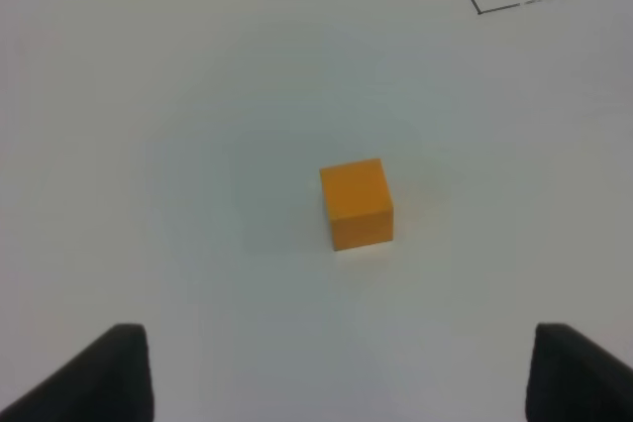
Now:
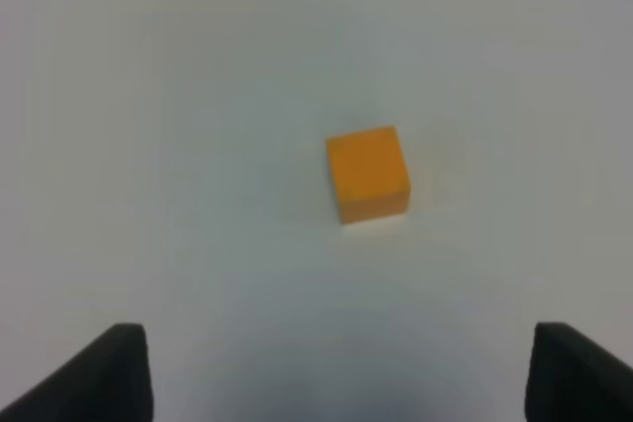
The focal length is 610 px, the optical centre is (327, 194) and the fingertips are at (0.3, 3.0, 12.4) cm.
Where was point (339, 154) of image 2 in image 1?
[331, 181]
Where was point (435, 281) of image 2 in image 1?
[421, 297]
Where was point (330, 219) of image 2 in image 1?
[323, 247]
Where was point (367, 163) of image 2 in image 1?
[354, 186]
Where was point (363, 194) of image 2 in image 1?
[350, 212]
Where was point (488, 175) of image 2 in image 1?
[465, 206]
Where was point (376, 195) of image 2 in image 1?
[361, 213]
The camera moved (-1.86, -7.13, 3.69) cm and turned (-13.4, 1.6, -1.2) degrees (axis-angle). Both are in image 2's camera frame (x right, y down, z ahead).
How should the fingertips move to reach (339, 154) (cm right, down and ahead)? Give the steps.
In image 1: (331, 181)
Lens distortion: small
Corrected for the turn = (331, 181) rotated by (13.4, -1.6, 1.2) degrees = (316, 35)
Parallax in y = 35 − 154 = -119 px
Pixels from centre = 35 − 194 = -159 px
Depth = (focal length × move down − pixels from centre × move ahead) ÷ parallax = (610 × (-7.13) − (-159) × 3.69) ÷ (-119) = (-4349.3 − (-586.71)) ÷ (-119) = -3762.59 ÷ (-119) = 31.6 cm
Right of the camera = (x − centre x) × depth ÷ focal length = (339 − 327) × 31.6 ÷ 610 = 0.6 cm
Down from the camera = (y − centre y) × depth ÷ focal length = (154 − 194) × 31.6 ÷ 610 = -2.1 cm
From the fingertips = (right, down, depth) − fingertips = (0.6, -2.1, 31.6) − (0.3, 3.0, 12.4) = (0.3, -5.1, 19.2) cm
Between the fingers? no
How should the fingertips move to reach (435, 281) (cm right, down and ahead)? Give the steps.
In image 1: (421, 297)
Lens distortion: small
Corrected for the turn = (421, 297) rotated by (13.4, -1.6, 1.2) degrees = (402, 155)
Parallax in y = 155 − 281 = -126 px
Pixels from centre = 155 − 194 = -39 px
Depth = (focal length × move down − pixels from centre × move ahead) ÷ parallax = (610 × (-7.13) − (-39) × 3.69) ÷ (-126) = (-4349.3 − (-143.91)) ÷ (-126) = -4205.39 ÷ (-126) = 33.4 cm
Right of the camera = (x − centre x) × depth ÷ focal length = (435 − 327) × 33.4 ÷ 610 = 5.9 cm
Down from the camera = (y − centre y) × depth ÷ focal length = (281 − 194) × 33.4 ÷ 610 = 4.8 cm
From the fingertips = (right, down, depth) − fingertips = (5.9, 4.8, 33.4) − (0.3, 3.0, 12.4) = (5.6, 1.8, 21.0) cm
Between the fingers? no
